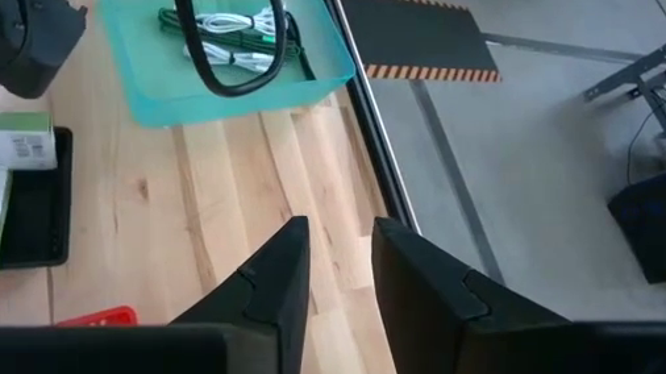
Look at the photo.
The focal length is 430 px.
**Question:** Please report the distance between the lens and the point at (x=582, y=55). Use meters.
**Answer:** 3.08

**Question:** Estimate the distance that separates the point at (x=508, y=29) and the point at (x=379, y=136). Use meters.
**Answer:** 2.51

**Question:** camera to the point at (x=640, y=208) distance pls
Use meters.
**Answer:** 2.45

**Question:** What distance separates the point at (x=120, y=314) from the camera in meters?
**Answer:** 0.31

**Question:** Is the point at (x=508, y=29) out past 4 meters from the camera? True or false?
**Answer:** False

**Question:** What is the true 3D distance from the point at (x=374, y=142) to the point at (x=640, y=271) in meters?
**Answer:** 2.50

